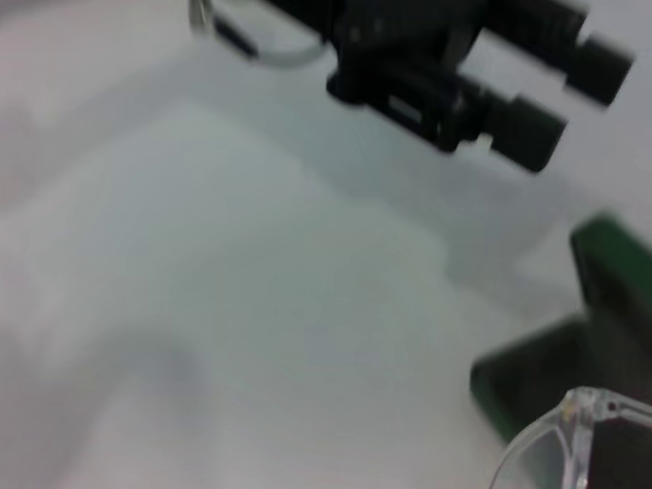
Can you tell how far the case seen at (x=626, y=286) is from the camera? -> approx. 28.7 cm
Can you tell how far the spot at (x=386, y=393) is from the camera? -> approx. 34.3 cm
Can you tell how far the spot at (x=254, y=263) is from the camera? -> approx. 41.0 cm
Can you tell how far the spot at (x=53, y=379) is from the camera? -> approx. 37.3 cm
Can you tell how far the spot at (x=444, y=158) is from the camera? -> approx. 44.8 cm
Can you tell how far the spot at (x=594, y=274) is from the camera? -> approx. 30.7 cm
